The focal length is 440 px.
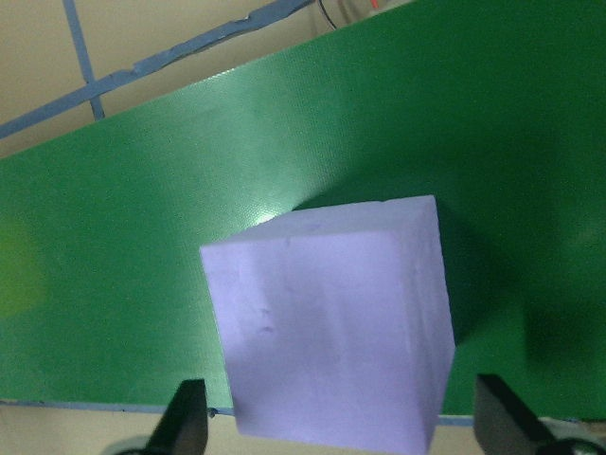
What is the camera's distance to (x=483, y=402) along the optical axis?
13.8cm

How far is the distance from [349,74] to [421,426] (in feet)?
0.370

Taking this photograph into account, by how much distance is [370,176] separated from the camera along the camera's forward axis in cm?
15.9

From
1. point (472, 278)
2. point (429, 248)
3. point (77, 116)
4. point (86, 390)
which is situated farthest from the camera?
point (77, 116)

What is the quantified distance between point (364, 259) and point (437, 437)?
199 mm

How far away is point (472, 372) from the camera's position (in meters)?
0.160

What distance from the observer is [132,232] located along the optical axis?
0.213 m

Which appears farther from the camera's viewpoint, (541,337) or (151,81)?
(151,81)

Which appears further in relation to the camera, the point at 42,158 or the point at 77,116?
the point at 77,116

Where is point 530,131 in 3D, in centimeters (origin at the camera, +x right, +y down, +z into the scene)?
(6.9, -3.0, 13.5)

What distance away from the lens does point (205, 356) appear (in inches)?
8.32

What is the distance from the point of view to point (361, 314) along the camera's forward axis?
105 mm

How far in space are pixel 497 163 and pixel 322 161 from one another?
6.1 cm

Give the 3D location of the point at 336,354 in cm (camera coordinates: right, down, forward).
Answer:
(0.7, 3.2, 11.0)

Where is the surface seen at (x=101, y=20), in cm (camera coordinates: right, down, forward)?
(-13.4, -13.4, 28.4)

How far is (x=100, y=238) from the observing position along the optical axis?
223 mm

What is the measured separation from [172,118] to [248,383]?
11.8cm

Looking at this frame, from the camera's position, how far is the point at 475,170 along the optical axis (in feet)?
0.474

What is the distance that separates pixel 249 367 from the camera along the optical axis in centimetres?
12.3

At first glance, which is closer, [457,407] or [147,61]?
[457,407]

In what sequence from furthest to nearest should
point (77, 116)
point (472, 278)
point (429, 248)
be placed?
1. point (77, 116)
2. point (472, 278)
3. point (429, 248)

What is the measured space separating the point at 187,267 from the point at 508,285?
0.446 ft

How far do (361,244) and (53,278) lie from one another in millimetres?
212
